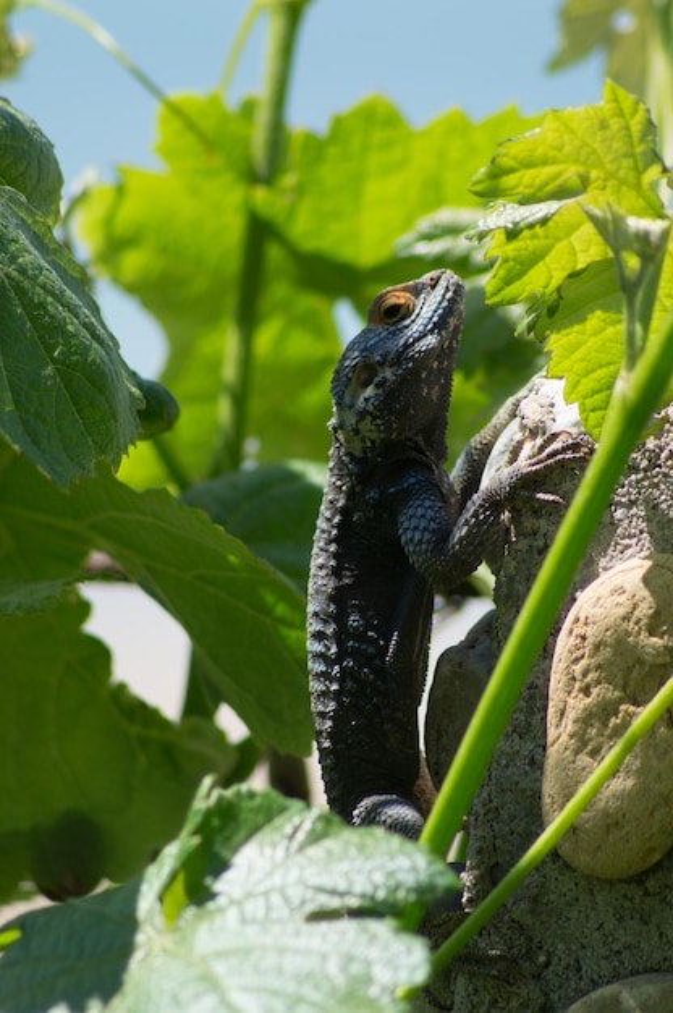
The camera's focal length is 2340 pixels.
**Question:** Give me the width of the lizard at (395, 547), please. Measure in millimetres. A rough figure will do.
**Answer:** It's about 32 mm across.

